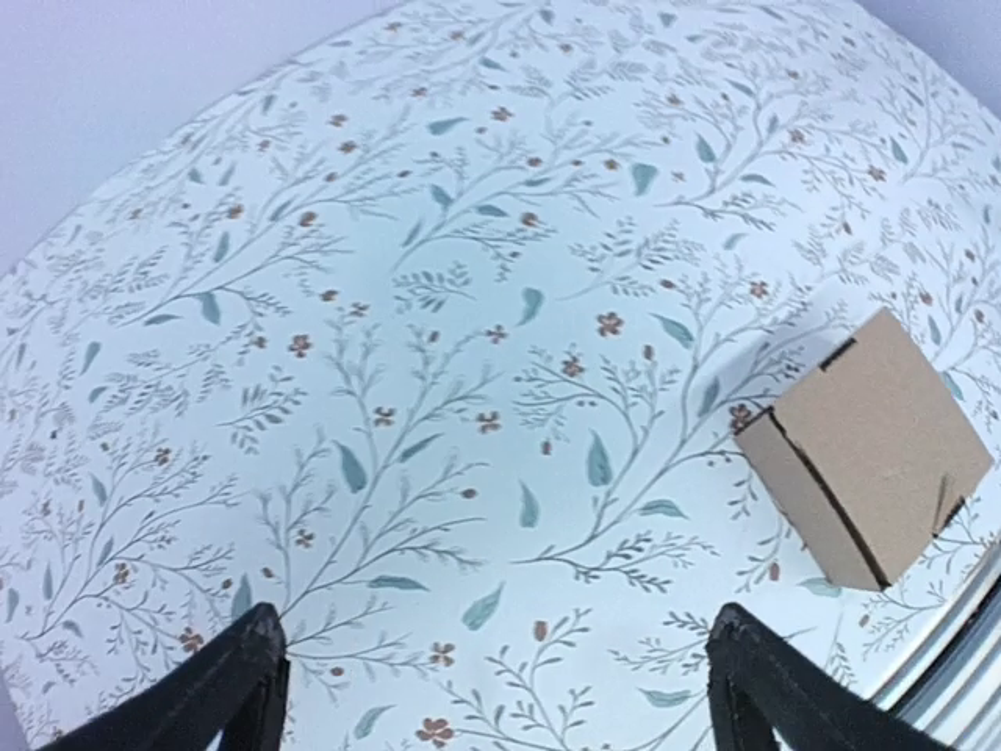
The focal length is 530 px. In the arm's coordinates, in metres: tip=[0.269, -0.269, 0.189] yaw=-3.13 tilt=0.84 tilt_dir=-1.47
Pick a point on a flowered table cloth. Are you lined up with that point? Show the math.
Flowered table cloth: at (398, 359)
Spot straight below the gripper: (531, 602)
Error right in the image ~ -0.080 m
Error up in the image ~ 0.143 m
Image right, in the arm's axes = (cos(yaw), sin(yaw)) = (cos(-3.13), sin(-3.13)) = (-1.000, -0.012)
Image up, in the arm's axes = (-sin(yaw), cos(yaw)) = (0.012, -1.000)
Move = error right * image right + error up * image up = -0.080 * (-1.000, -0.012) + 0.143 * (0.012, -1.000) = (0.082, -0.142) m
Goal = tip + move = (0.269, -0.269) + (0.082, -0.142) = (0.351, -0.411) m
Length of the move = sqrt(0.082**2 + (-0.142)**2) = 0.164 m
Lined up (within 0.02 m)? 0.164 >= 0.02, so no
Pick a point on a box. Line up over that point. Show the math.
Box: at (870, 454)
Spot straight below the gripper: (531, 602)
Error right in the image ~ 0.169 m
Error up in the image ~ 0.056 m
Image right, in the arm's axes = (cos(yaw), sin(yaw)) = (cos(-3.13), sin(-3.13)) = (-1.000, -0.012)
Image up, in the arm's axes = (-sin(yaw), cos(yaw)) = (0.012, -1.000)
Move = error right * image right + error up * image up = 0.169 * (-1.000, -0.012) + 0.056 * (0.012, -1.000) = (-0.168, -0.058) m
Goal = tip + move = (0.269, -0.269) + (-0.168, -0.058) = (0.101, -0.327) m
Length of the move = sqrt((-0.168)**2 + (-0.058)**2) = 0.178 m
Lined up before moving (within 0.02 m)? 0.178 >= 0.02, so no
